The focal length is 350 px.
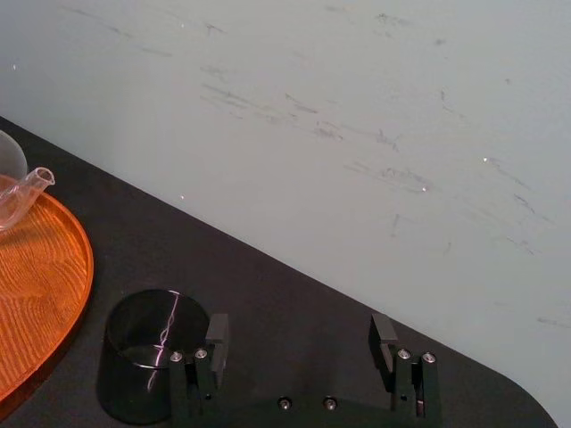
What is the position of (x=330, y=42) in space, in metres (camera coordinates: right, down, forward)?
(0.043, -0.176, 0.347)

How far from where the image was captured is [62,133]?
1.605ft

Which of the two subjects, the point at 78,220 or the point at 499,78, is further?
the point at 78,220

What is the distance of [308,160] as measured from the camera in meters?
0.395

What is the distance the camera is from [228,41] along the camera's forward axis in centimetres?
37.7

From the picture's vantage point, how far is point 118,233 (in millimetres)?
374

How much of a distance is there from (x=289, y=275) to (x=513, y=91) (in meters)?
0.291

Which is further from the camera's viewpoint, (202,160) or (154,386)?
(202,160)

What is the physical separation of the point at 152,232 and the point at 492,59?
1.250 feet

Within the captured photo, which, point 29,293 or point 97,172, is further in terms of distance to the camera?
point 97,172

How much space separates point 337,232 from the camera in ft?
1.352

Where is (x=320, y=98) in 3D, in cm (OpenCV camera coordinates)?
(3.5, -12.7, 36.8)

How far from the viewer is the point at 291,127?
1.273 feet

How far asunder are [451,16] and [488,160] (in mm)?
136

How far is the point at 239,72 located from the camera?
0.385 metres

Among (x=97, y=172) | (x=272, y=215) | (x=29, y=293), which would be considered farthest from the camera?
(x=97, y=172)

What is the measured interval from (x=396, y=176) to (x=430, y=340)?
19.5 centimetres

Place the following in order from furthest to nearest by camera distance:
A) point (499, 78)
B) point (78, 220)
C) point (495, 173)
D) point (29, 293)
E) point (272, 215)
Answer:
point (272, 215)
point (78, 220)
point (495, 173)
point (499, 78)
point (29, 293)

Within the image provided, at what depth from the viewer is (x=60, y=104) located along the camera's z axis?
0.474 meters

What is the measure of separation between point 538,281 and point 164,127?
45.8 centimetres

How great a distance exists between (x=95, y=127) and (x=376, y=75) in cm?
36.7

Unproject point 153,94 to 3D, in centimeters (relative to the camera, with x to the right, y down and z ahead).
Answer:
(-16.3, -15.2, 42.6)

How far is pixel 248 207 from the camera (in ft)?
1.434
